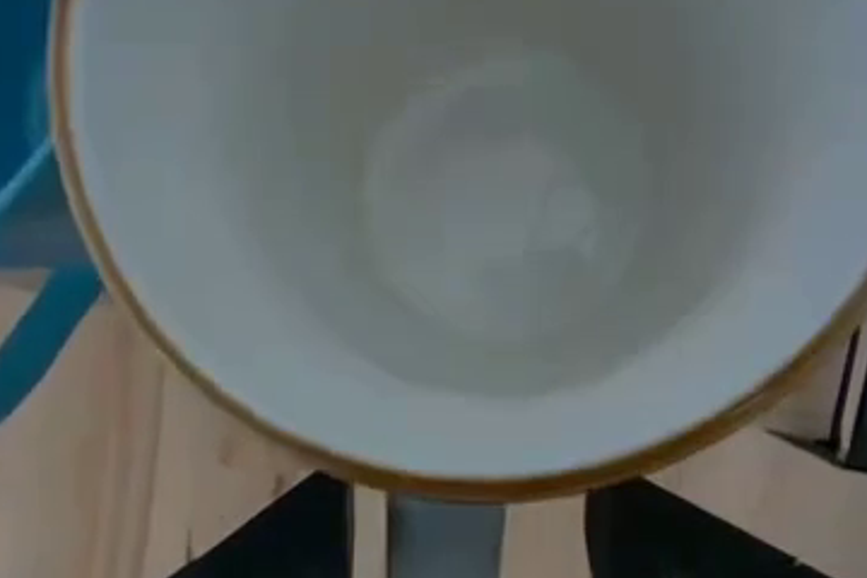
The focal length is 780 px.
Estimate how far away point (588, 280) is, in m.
0.107
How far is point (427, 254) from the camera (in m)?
0.109
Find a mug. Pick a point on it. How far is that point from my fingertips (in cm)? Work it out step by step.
Where the fingertips would meet: at (484, 508), depth ≈ 11.0 cm
Mug: at (506, 179), depth ≈ 10.8 cm
Ahead = object depth - fingertip depth = 10.8 - 11.0 = -0.2 cm
Right of the fingertips ≈ 0.3 cm
Down from the fingertips ≈ -4.6 cm
Distance = √(ahead² + right² + down²) = √((-0.2)² + 0.3² + (-4.6)²) = 4.6 cm
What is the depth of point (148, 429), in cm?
36.6
